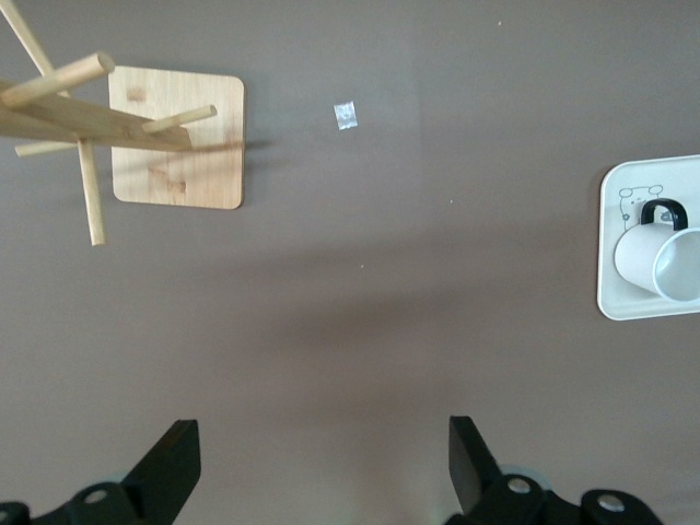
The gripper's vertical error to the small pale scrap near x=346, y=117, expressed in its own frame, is 9 in up.
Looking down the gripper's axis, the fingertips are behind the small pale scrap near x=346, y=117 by 15 in.
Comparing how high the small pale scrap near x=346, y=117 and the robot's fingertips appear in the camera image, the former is higher.
